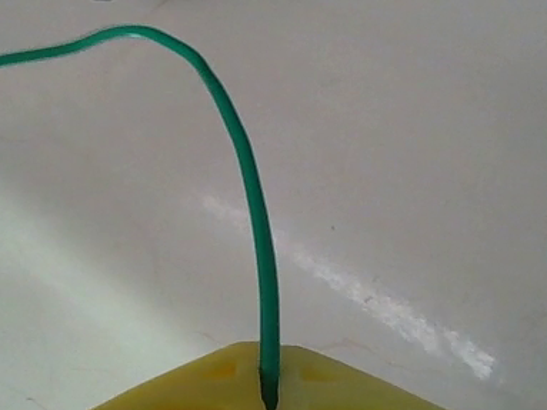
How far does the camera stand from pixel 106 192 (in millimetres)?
294

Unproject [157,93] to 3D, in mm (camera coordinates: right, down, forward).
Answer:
(-53, -51, 255)

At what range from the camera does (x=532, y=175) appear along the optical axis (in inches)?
7.30

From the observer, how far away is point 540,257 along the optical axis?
193 millimetres

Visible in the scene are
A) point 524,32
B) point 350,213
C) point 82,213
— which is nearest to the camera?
point 524,32

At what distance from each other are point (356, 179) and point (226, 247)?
0.076 meters

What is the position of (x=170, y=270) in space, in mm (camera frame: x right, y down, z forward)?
(-52, 33, 287)

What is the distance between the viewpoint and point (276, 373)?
0.080m

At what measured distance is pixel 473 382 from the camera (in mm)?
220

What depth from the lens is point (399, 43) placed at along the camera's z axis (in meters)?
0.193

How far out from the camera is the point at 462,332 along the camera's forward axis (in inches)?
8.53

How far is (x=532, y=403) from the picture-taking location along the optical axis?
211 mm

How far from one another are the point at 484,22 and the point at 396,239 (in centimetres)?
8.5

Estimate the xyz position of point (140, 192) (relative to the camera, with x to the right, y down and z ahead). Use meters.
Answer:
(-0.066, -0.007, 0.280)

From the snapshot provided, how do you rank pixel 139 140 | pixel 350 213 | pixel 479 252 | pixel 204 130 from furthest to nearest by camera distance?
1. pixel 139 140
2. pixel 204 130
3. pixel 350 213
4. pixel 479 252

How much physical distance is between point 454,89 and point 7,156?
25.9 cm

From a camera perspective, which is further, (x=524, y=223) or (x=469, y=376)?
(x=469, y=376)

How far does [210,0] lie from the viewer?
0.226 meters

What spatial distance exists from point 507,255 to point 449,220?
0.075 feet

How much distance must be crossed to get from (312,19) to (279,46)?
0.017 metres

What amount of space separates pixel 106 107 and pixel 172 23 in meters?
0.061

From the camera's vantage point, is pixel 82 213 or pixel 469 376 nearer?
pixel 469 376

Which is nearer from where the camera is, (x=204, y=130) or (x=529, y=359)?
(x=529, y=359)
